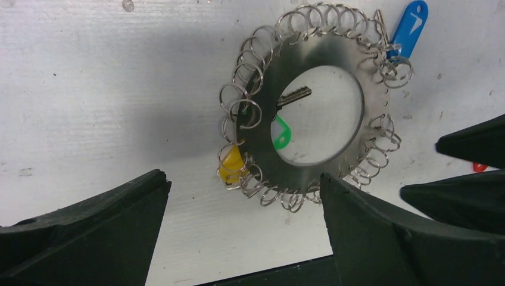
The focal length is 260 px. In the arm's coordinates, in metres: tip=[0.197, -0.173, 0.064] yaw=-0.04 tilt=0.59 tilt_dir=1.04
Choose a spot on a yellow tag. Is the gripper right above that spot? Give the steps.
Yellow tag: at (232, 162)
Going straight down, the gripper lands at: (223, 142)
Offset right in the picture ≈ 0.006 m
Offset up in the picture ≈ -0.017 m
Picture right, in the arm's axes = (cos(yaw), sin(yaw)) = (cos(-0.04), sin(-0.04)) = (0.999, -0.040)
Picture up, in the arm's axes = (-sin(yaw), cos(yaw)) = (0.040, 0.999)
Move = offset right × picture right + offset up × picture up = 0.006 × (0.999, -0.040) + (-0.017) × (0.040, 0.999) = (0.005, -0.017) m
Goal = tip + move = (0.197, -0.173) + (0.005, -0.017) = (0.202, -0.190) m
Length of the move = √(0.005² + (-0.017)²) = 0.018 m
Lined up (within 0.02 m)? 0.018 < 0.02, so yes
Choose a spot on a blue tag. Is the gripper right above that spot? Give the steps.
Blue tag: at (414, 17)
Going straight down, the gripper lands at: (223, 142)
Offset right in the picture ≈ 0.154 m
Offset up in the picture ≈ 0.091 m
Picture right, in the arm's axes = (cos(yaw), sin(yaw)) = (cos(-0.04), sin(-0.04)) = (0.999, -0.040)
Picture up, in the arm's axes = (-sin(yaw), cos(yaw)) = (0.040, 0.999)
Move = offset right × picture right + offset up × picture up = 0.154 × (0.999, -0.040) + 0.091 × (0.040, 0.999) = (0.157, 0.085) m
Goal = tip + move = (0.197, -0.173) + (0.157, 0.085) = (0.354, -0.088) m
Length of the move = √(0.157² + 0.085²) = 0.179 m
Lined up (within 0.02 m)? 0.179 ≥ 0.02, so no
